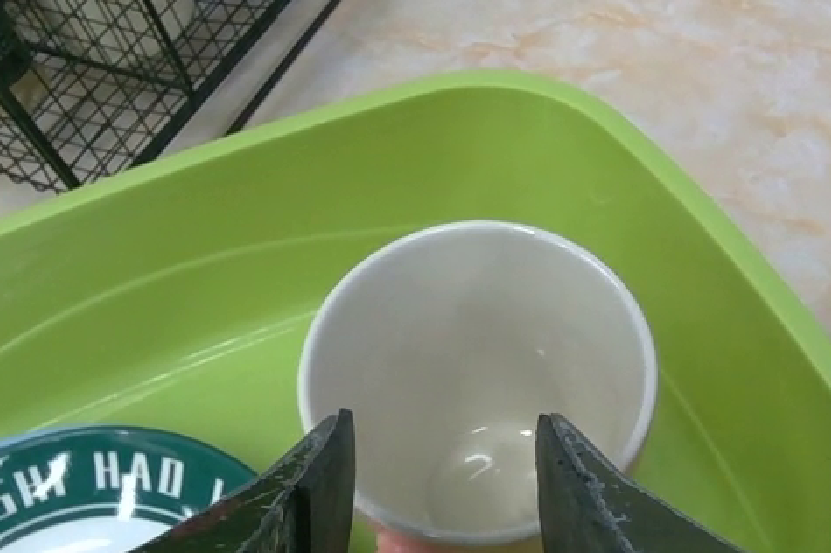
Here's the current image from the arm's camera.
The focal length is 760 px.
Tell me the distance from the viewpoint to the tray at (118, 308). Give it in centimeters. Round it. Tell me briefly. About 28 cm from the camera.
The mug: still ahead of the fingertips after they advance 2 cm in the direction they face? Yes.
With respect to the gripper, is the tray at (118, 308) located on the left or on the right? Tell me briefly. Left!
